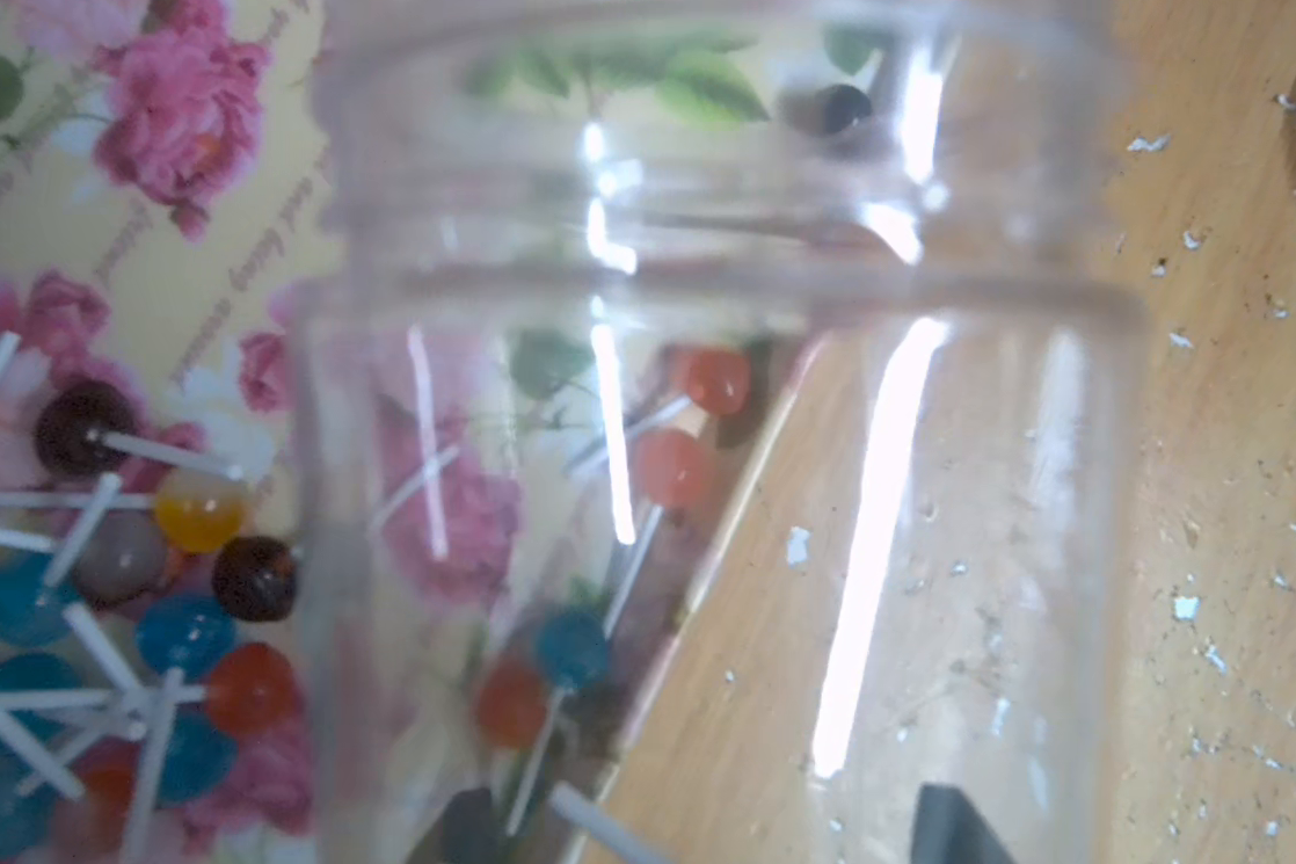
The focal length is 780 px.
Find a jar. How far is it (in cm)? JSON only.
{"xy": [715, 355], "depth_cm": 16.2}
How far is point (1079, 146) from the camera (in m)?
0.182
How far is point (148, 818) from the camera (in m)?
0.137
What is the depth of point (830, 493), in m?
0.165
